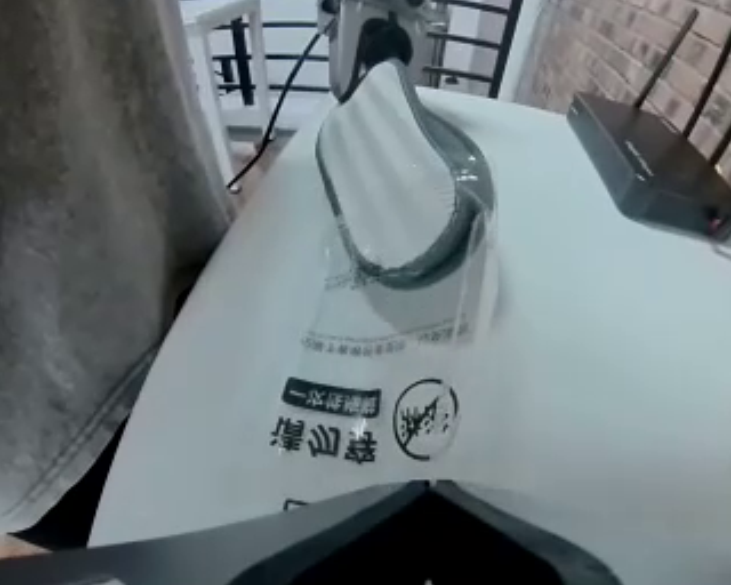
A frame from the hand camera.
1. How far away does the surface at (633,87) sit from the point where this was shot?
61.2 cm
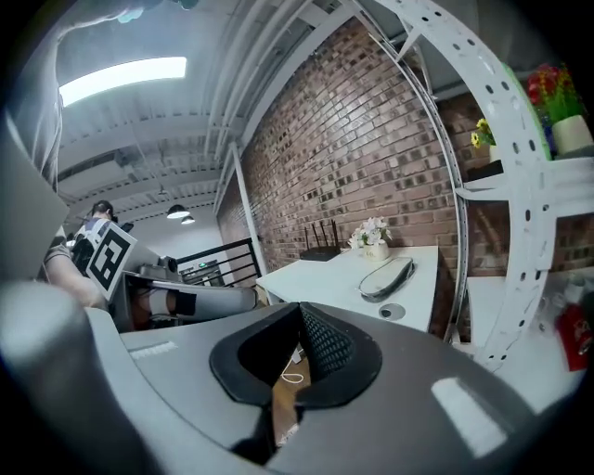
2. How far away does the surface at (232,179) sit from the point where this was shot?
274.0 cm
